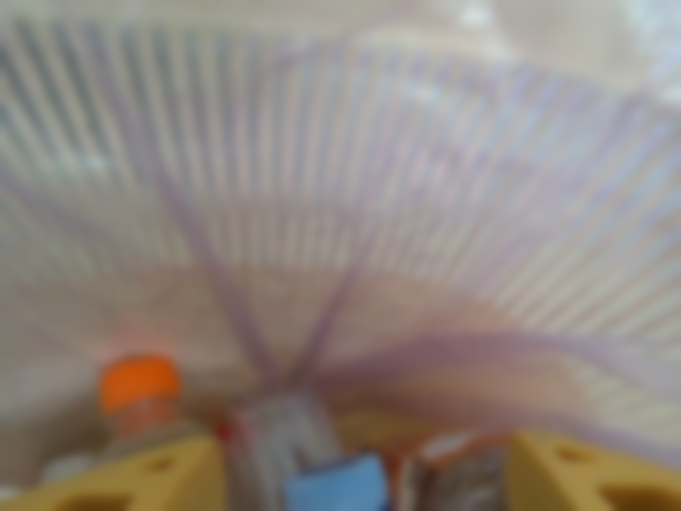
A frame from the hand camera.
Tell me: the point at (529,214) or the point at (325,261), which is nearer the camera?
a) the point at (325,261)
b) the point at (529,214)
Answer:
b) the point at (529,214)
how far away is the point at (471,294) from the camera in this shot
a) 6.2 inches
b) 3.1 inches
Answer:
a) 6.2 inches
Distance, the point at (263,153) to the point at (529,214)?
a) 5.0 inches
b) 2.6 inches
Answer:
b) 2.6 inches
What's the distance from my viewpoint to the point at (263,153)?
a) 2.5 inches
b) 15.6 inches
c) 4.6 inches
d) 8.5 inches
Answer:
c) 4.6 inches
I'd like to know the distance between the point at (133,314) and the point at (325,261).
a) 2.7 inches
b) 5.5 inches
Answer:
a) 2.7 inches
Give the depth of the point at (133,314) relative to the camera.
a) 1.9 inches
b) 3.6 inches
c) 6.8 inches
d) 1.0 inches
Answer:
c) 6.8 inches
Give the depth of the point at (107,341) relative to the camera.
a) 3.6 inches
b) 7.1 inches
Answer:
b) 7.1 inches
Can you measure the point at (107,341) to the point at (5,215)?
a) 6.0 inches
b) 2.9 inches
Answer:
b) 2.9 inches
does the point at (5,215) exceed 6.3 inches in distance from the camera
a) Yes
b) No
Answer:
b) No
